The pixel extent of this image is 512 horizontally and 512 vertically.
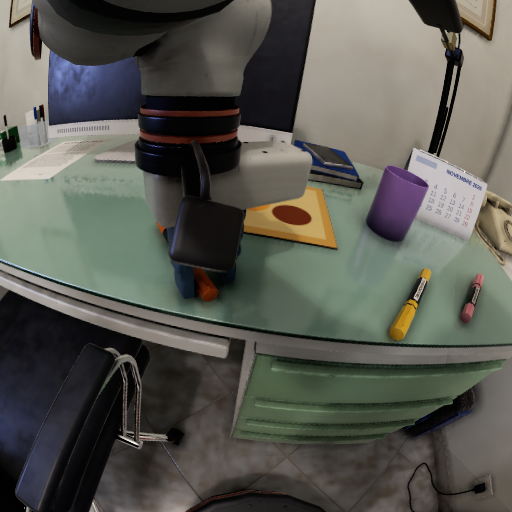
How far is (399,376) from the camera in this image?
0.964ft

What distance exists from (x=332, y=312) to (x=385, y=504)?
0.986 m

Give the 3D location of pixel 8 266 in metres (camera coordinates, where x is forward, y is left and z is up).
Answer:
(0.230, 0.336, -0.014)

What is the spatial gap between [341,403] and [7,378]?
2.309 ft

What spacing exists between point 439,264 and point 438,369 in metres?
0.169

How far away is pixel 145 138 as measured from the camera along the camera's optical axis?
124 mm

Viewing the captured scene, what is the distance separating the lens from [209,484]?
1.933ft

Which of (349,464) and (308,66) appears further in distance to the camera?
(349,464)

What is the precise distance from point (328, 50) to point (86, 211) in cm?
78.6

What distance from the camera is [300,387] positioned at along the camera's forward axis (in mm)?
356

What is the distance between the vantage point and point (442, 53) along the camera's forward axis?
0.492 meters

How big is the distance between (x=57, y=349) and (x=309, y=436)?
0.703m

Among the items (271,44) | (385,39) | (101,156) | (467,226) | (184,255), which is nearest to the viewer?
(184,255)

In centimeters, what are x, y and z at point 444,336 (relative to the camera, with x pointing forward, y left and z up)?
(22.6, -21.5, -9.2)

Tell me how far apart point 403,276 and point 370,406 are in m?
0.290

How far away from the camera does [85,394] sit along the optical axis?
224 millimetres

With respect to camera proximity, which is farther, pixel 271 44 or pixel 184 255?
pixel 271 44

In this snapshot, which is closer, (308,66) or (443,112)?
(443,112)

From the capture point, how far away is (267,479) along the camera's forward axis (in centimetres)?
62.5

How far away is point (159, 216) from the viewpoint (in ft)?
0.492

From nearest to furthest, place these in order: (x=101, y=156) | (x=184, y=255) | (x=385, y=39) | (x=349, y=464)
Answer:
(x=184, y=255), (x=101, y=156), (x=385, y=39), (x=349, y=464)

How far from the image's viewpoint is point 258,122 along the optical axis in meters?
0.425

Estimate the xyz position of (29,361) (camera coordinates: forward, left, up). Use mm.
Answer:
(365, 493, -230)
